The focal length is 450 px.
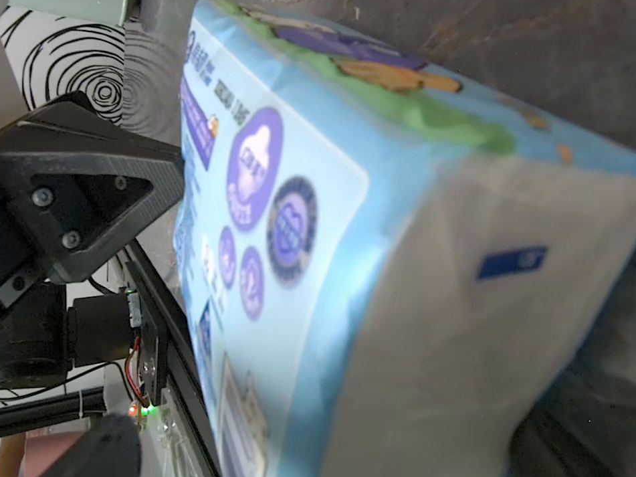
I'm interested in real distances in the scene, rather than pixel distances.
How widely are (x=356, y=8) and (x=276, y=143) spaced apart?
106 millimetres

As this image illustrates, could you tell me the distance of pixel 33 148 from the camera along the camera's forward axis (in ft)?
0.57

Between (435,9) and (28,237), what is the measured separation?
0.614ft

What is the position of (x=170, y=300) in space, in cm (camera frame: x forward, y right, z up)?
(41.1, -13.0, -4.9)

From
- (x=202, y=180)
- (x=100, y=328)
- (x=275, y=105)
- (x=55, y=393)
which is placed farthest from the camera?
(x=55, y=393)

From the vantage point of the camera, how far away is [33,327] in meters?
0.42

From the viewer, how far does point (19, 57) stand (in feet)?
2.09

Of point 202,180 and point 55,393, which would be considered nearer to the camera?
point 202,180

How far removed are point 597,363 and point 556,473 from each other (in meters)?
0.03

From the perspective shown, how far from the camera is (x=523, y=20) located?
0.335 ft

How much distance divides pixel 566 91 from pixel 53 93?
75.3 cm

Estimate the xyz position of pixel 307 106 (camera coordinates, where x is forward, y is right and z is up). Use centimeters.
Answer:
(7.2, -0.2, 2.1)

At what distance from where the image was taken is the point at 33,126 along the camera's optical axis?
0.605 ft

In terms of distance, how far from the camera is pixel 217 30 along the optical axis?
120 mm

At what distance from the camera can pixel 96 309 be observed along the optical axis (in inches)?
18.28

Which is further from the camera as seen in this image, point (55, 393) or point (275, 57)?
point (55, 393)

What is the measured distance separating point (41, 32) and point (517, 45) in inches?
29.18

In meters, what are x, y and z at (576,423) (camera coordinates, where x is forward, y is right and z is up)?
(0.101, 0.056, -0.036)

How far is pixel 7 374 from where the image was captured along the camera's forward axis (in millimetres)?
402

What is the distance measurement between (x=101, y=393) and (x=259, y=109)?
84.1 centimetres

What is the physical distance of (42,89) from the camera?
660mm

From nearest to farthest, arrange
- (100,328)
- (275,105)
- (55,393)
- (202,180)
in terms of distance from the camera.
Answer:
(275,105)
(202,180)
(100,328)
(55,393)
